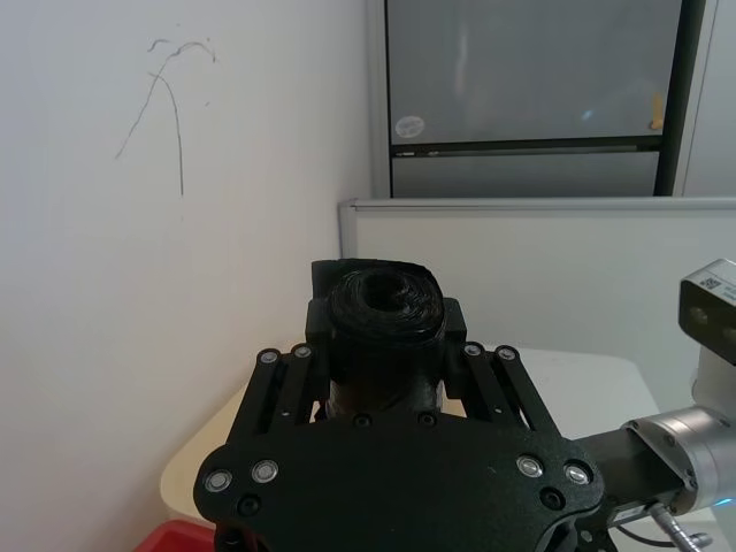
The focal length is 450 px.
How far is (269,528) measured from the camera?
0.089 metres

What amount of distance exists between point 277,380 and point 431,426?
5.6 cm

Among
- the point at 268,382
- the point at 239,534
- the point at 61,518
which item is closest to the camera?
the point at 239,534

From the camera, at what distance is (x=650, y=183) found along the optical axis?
107.0 centimetres

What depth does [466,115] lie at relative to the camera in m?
1.105

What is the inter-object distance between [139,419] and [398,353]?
0.353m

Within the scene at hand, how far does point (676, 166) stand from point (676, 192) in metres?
0.059

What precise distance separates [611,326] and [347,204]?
53.0 centimetres

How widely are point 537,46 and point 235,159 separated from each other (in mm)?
859

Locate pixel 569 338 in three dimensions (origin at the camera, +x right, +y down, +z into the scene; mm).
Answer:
(377, 114, 836)

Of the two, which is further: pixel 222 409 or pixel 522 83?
pixel 522 83

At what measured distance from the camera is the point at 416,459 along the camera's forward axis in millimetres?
103

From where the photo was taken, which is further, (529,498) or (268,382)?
(268,382)

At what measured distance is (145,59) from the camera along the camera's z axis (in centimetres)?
37.0

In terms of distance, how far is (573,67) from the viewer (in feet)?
3.404

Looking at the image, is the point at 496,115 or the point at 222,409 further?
the point at 496,115

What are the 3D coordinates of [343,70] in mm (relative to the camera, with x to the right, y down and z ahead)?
(-45, -398, 869)

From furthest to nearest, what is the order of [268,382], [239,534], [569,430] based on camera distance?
[569,430] > [268,382] > [239,534]

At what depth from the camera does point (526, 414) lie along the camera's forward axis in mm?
131

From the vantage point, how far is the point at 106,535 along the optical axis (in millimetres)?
378

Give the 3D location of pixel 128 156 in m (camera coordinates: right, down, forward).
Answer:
(-0.192, -0.097, 0.362)

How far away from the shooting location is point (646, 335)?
0.806 meters

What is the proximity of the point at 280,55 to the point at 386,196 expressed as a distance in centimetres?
56.9
